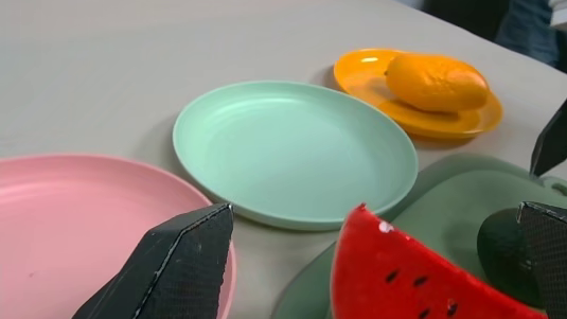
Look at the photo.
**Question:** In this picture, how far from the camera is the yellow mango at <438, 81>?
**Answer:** 42.1 cm.

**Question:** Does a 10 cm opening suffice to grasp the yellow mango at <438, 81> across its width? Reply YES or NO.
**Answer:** YES.

